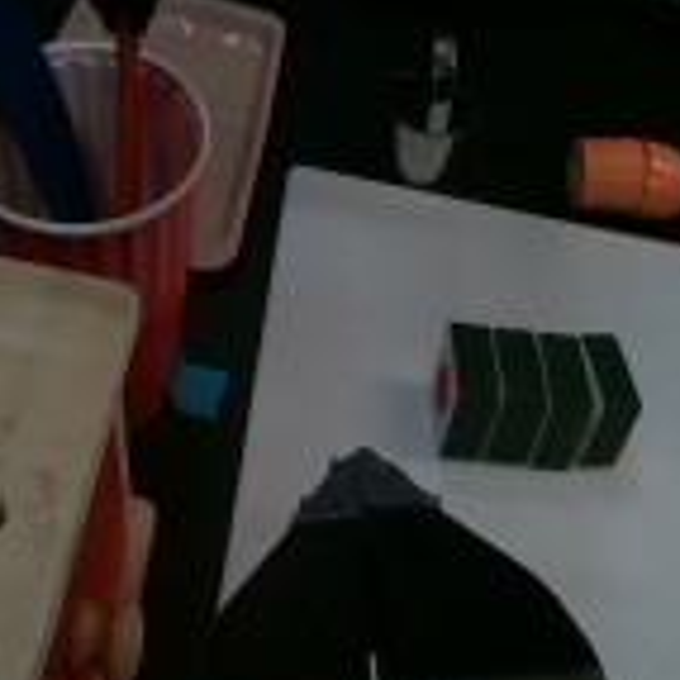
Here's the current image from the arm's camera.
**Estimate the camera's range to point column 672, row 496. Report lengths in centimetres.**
35.2 centimetres

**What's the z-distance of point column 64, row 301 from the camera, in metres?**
0.235 metres

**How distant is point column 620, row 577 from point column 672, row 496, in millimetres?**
51 millimetres

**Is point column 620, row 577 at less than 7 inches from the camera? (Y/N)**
N

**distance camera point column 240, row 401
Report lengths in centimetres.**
35.2 centimetres

